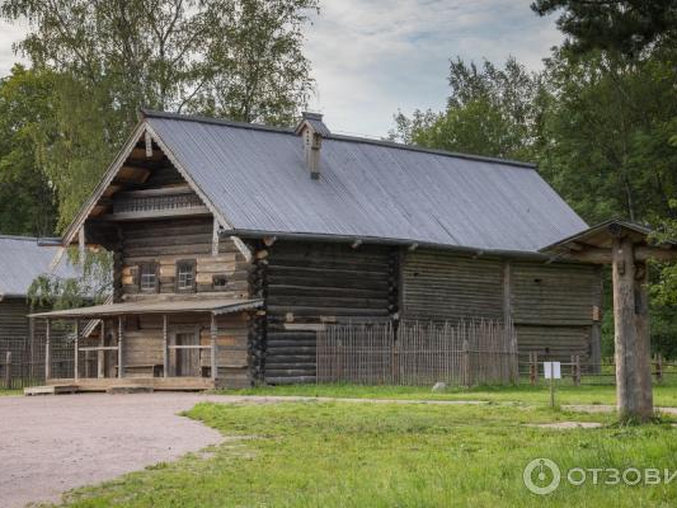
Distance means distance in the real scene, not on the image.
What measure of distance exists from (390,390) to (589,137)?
28446mm

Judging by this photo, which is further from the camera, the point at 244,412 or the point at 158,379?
the point at 158,379

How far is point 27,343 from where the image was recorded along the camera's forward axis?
5002 cm

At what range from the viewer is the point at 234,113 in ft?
169

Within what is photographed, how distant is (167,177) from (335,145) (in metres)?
6.64

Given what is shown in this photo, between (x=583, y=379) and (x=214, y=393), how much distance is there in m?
14.0

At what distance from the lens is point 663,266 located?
61.9ft

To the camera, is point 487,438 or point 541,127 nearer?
point 487,438

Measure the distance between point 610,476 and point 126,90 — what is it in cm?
3492

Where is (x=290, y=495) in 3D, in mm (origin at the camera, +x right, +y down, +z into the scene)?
(-498, 2494, 12771)

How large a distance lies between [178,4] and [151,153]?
13.3m

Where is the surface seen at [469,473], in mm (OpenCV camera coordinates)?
(1437, 2407, 13618)

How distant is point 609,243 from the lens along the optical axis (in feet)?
65.0

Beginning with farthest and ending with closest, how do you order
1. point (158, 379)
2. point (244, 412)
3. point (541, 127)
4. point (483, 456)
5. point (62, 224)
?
1. point (541, 127)
2. point (62, 224)
3. point (158, 379)
4. point (244, 412)
5. point (483, 456)

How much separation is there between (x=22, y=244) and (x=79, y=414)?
32125mm

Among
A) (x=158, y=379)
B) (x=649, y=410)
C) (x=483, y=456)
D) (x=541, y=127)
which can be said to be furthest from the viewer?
(x=541, y=127)

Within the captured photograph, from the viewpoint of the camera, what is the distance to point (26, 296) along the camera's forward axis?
5034 cm

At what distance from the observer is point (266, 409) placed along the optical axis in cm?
2395

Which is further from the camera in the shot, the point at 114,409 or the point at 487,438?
the point at 114,409

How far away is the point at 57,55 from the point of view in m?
45.6

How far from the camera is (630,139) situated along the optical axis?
55.2 meters

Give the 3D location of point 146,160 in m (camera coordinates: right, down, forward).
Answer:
(-5.84, -2.84, 37.72)

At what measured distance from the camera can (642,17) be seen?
16852mm
